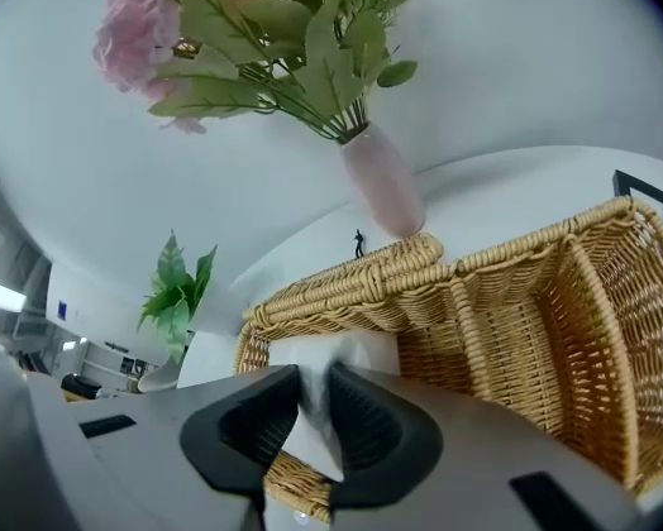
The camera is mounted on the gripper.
z offset point (267,199) from the white tissue seen at (342,355) (centimetres):
21
z offset point (289,162) from point (282,124) (centimetres):
5
z offset point (439,110) from point (439,278) (centimetres):
9
z offset point (153,374) from point (168,317) (centimetres):
50
est. distance point (439,278) to the white tissue seen at (342,355) (centimetres):
7
distance between point (289,162) and point (168,317) (centimetres):
28
